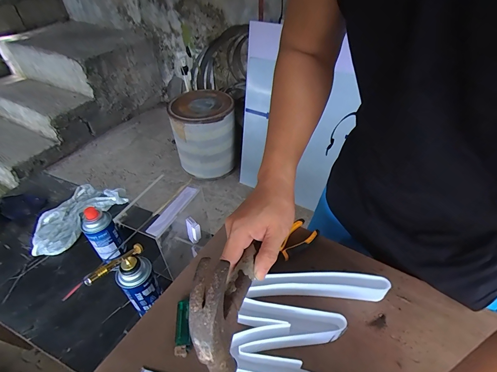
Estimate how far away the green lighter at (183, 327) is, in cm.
42.9
